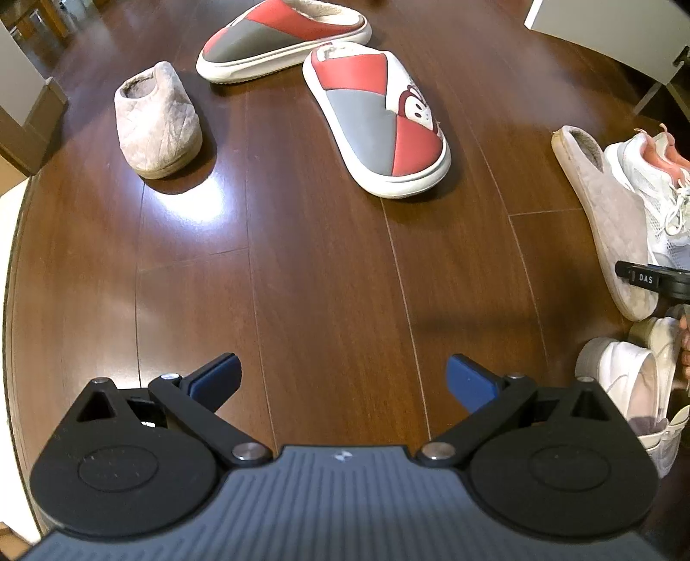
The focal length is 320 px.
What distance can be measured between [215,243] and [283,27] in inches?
12.02

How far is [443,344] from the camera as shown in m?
0.297

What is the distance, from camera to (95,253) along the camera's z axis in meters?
0.319

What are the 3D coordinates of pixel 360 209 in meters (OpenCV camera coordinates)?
(0.014, -0.076, 0.332)

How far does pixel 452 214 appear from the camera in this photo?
1.088 feet

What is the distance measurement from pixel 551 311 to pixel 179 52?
71.9 centimetres

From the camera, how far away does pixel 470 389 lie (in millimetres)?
110

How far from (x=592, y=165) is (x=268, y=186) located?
39.8 cm

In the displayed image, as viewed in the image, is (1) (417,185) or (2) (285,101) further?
(2) (285,101)

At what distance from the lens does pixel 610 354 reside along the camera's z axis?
0.239 metres

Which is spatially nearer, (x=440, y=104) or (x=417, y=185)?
(x=417, y=185)

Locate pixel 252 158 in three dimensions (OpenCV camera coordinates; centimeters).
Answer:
(-11.1, -14.5, 35.0)

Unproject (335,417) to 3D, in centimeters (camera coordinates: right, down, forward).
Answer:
(-1.1, 12.5, 27.9)

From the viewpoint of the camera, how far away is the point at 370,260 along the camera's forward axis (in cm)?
31.8

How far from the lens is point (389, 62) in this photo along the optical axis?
278mm

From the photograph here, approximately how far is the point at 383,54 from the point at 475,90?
0.189 m

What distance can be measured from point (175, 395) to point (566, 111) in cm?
60.6

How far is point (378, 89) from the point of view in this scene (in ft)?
0.888

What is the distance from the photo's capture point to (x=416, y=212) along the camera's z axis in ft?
1.088

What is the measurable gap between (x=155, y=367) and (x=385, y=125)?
33.5 cm

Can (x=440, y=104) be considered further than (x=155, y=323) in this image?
Yes
